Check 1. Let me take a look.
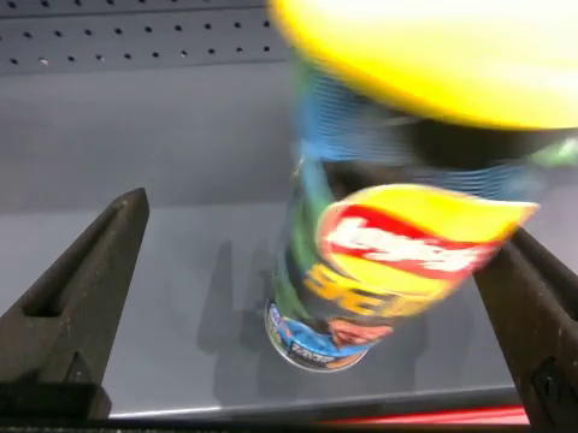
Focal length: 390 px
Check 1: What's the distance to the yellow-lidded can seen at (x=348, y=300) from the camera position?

approximately 5 inches

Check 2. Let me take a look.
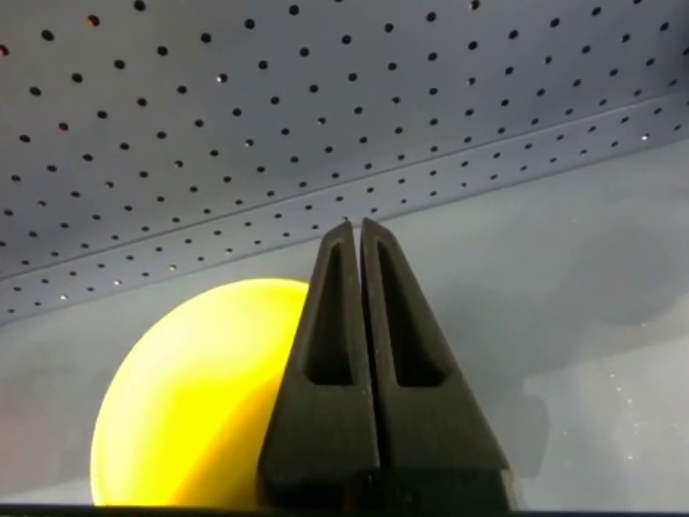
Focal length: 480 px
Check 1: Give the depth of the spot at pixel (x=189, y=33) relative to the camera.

approximately 13 inches

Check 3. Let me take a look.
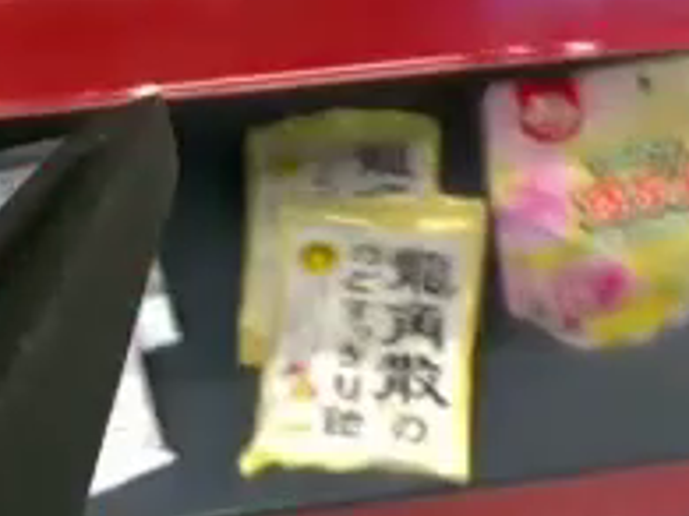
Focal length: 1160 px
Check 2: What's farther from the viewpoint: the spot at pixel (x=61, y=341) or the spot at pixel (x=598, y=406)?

the spot at pixel (x=61, y=341)

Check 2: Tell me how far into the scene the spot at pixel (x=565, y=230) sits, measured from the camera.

approximately 15 inches

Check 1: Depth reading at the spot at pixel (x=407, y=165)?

approximately 3 inches

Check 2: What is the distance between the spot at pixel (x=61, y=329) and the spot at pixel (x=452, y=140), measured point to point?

approximately 14 inches

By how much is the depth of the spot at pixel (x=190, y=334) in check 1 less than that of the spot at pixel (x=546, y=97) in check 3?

15 inches

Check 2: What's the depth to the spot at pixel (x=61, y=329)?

approximately 16 inches

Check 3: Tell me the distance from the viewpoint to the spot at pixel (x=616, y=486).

approximately 29 inches

